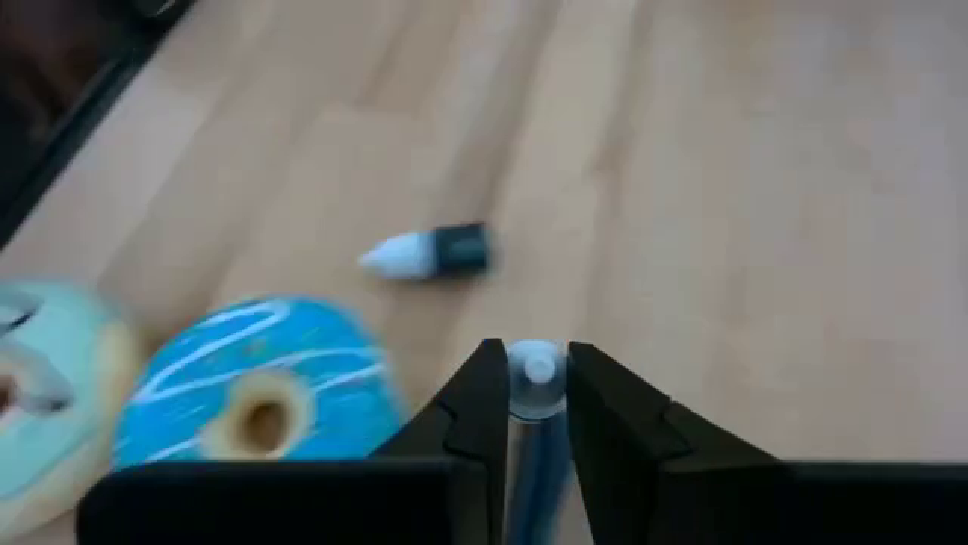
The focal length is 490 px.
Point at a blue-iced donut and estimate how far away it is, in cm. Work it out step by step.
Pixel: (263, 386)
Edge pixels: (138, 384), (386, 375)
Apparent size = sqrt((386 - 138)**2 + (384 - 375)**2) = 248 px
Real size ~ 7.8 cm
Depth = focal length * real size / apparent size = 490 * 7.8 / 248 = 15.4 cm
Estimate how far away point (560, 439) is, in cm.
16.8
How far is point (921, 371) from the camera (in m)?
0.178
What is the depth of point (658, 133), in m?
0.222
